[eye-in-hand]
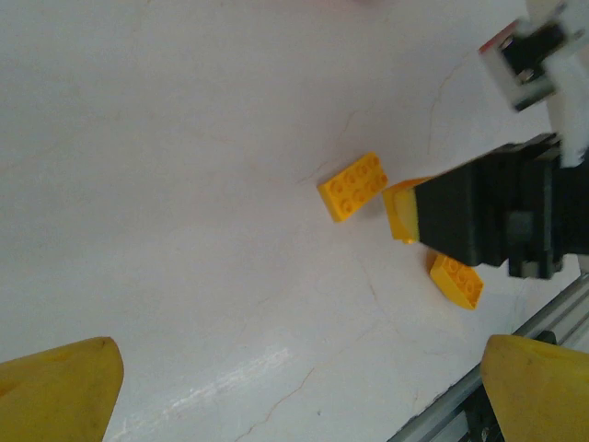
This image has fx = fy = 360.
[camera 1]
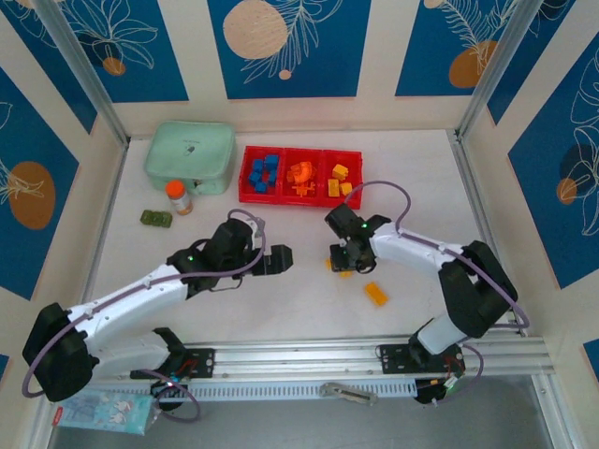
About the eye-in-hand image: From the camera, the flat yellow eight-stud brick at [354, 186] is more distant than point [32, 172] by 10.7 cm.
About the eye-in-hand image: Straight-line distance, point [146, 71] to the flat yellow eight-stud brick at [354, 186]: 16.3 cm.
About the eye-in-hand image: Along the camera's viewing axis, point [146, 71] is 21.0 cm out.
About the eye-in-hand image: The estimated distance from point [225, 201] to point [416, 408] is 24.4 cm.
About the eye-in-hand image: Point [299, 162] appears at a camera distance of 26.6 cm.
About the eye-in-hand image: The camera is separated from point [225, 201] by 23.1 cm.
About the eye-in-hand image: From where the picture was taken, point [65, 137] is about 18.4 cm away.
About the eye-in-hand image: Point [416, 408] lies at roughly 31.2 cm from the camera.
